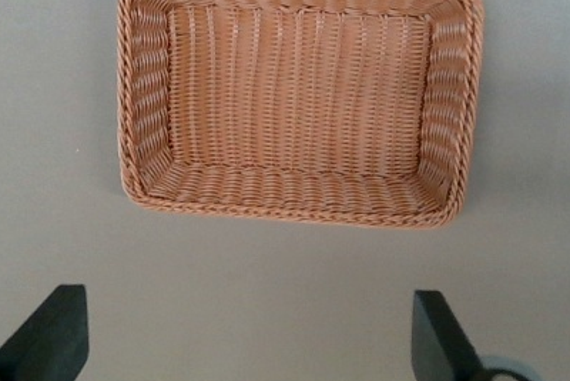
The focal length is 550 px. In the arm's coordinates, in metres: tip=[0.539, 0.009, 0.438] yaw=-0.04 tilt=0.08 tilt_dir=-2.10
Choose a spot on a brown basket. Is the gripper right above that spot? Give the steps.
Brown basket: at (288, 94)
Where the gripper would land: (290, 105)
Offset right in the image ≈ -0.001 m
Offset up in the image ≈ 0.012 m
Image right, in the arm's axes = (cos(yaw), sin(yaw)) = (cos(-0.04), sin(-0.04)) = (0.999, -0.040)
Image up, in the arm's axes = (-sin(yaw), cos(yaw)) = (0.040, 0.999)
Move = offset right * image right + offset up * image up = -0.001 * (0.999, -0.040) + 0.012 * (0.040, 0.999) = (-0.001, 0.012) m
New position = tip + move = (0.539, 0.009) + (-0.001, 0.012) = (0.538, 0.021) m
Distance to move = sqrt((-0.001)^2 + 0.012^2) = 0.012 m
Lined up (within 0.02 m)? 0.012 < 0.02, so yes
